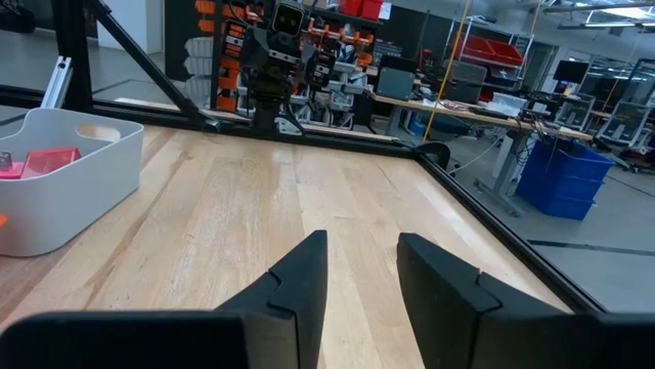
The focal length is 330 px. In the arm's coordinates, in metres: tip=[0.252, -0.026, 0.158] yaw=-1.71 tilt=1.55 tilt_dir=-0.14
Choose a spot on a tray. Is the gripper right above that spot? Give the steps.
Tray: pixel (72, 200)
Where the gripper would land: below the image
Error right in the image ≈ -0.234 m
Error up in the image ≈ 0.180 m
Image right, in the arm's axes = (cos(yaw), sin(yaw)) = (cos(-1.71), sin(-1.71)) = (-0.139, -0.990)
Image up, in the arm's axes = (-sin(yaw), cos(yaw)) = (0.990, -0.139)
Move = error right · image right + error up · image up = -0.234 · (-0.139, -0.990) + 0.180 · (0.990, -0.139) = (0.211, 0.207) m
New position = tip + move = (0.252, -0.026) + (0.211, 0.207) = (0.463, 0.181) m
Length of the move = √(0.211² + 0.207²) = 0.296 m
Lined up (within 0.02 m)? 0.296 ≥ 0.02, so no
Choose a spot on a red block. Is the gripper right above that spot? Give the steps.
Red block: pixel (46, 161)
Where the gripper would land: below the image
Error right in the image ≈ -0.279 m
Error up in the image ≈ 0.210 m
Image right, in the arm's axes = (cos(yaw), sin(yaw)) = (cos(-1.71), sin(-1.71)) = (-0.139, -0.990)
Image up, in the arm's axes = (-sin(yaw), cos(yaw)) = (0.990, -0.139)
Move = error right · image right + error up · image up = -0.279 · (-0.139, -0.990) + 0.210 · (0.990, -0.139) = (0.247, 0.247) m
New position = tip + move = (0.252, -0.026) + (0.247, 0.247) = (0.499, 0.221) m
Length of the move = √(0.247² + 0.247²) = 0.349 m
Lined up (within 0.02 m)? 0.349 ≥ 0.02, so no
